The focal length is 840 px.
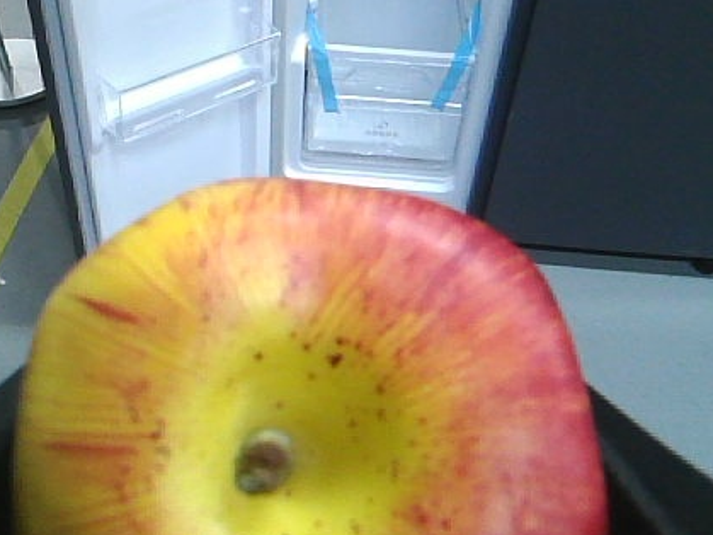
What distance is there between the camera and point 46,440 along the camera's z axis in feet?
0.28

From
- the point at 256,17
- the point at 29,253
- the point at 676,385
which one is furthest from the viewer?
the point at 29,253

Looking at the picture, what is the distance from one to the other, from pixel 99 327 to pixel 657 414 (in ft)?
4.66

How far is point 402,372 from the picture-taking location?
88 millimetres

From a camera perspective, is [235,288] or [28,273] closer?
[235,288]

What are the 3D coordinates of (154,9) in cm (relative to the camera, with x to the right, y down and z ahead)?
(-27.6, -35.1, 111.1)

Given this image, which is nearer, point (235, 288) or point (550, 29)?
point (235, 288)

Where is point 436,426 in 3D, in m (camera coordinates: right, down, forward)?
(0.008, 0.016, 0.087)

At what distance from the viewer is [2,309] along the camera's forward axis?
56.87 inches

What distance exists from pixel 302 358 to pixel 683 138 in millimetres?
1460

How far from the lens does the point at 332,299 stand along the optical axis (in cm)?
9.0

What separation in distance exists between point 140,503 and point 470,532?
3.1 cm

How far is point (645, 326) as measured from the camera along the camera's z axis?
1.54 m

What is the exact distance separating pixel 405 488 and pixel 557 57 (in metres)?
1.33

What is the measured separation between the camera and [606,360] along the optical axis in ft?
4.83

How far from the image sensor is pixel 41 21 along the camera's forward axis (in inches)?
40.18

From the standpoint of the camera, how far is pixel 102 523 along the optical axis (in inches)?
3.17

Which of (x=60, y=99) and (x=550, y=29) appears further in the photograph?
(x=550, y=29)

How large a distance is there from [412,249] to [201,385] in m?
0.03

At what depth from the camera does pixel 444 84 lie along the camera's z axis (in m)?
1.50

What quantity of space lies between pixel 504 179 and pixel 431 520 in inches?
57.25

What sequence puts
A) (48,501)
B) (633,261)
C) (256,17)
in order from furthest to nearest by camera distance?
1. (633,261)
2. (256,17)
3. (48,501)

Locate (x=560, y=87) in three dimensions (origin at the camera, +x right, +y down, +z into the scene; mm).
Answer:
(329, -291, 1369)
